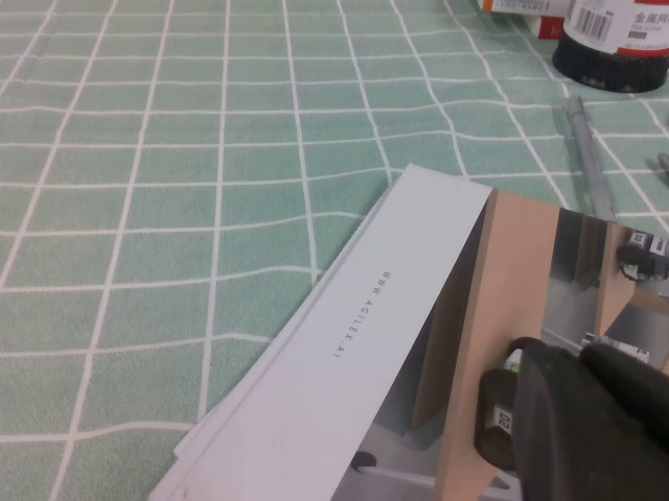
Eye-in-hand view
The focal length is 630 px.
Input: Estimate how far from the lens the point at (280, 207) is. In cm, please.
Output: approx. 33.8 cm
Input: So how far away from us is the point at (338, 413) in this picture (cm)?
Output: approx. 23.6 cm
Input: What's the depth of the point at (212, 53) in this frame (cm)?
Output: approx. 48.1 cm
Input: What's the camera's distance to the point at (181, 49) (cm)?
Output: approx. 48.4 cm
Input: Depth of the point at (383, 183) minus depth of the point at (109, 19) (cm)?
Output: approx. -16.5 cm
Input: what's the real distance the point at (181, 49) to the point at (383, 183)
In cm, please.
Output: approx. 22.3 cm
